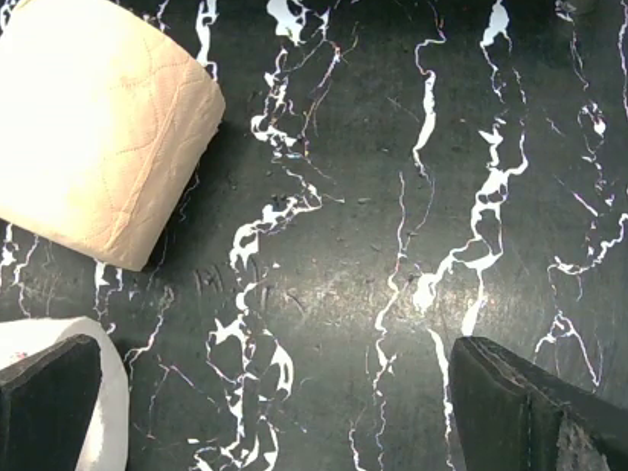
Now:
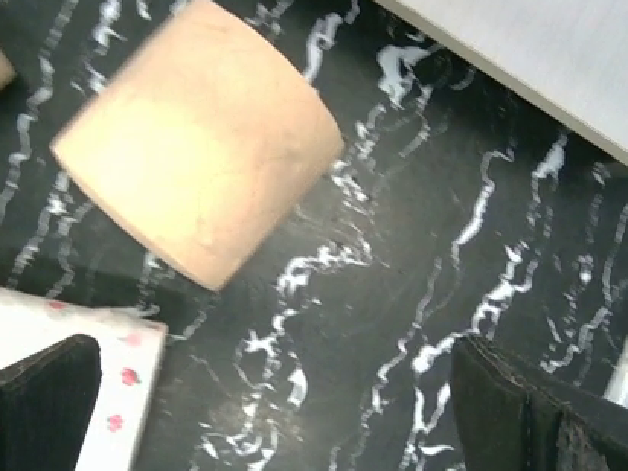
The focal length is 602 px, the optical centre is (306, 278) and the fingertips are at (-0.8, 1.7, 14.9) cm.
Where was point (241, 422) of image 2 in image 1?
[232, 427]
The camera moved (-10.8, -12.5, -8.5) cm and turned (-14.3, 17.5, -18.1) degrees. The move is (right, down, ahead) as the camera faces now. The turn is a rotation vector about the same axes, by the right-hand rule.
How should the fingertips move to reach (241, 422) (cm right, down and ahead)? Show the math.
Match in image 1: (232, 427)
Lens distortion: small
With the camera's turn undone = (232, 427) rotated by (14.3, -17.5, 18.1) degrees = (15, 219)
Parallax in x = 15 - 241 = -226 px
Pixels from centre = 15 - 306 = -291 px
Depth = (focal length * move right - pixels from centre * move ahead) / parallax = (602 * (-10.8) - (-291) * (-8.5)) / (-226) = (-6501.6 - 2473.5) / (-226) = -8975.1 / (-226) = 39.7 cm
Right of the camera = (x - centre x) * depth / focal length = (241 - 306) * 39.7 / 602 = -4.3 cm
Down from the camera = (y - centre y) * depth / focal length = (422 - 278) * 39.7 / 602 = 9.5 cm
Offset = (right, down, depth) - fingertips = (-4.3, 9.5, 39.7) - (-0.8, 1.7, 14.9) = (-3.5, 7.8, 24.8) cm
Would the fingertips close on that exact spot? no
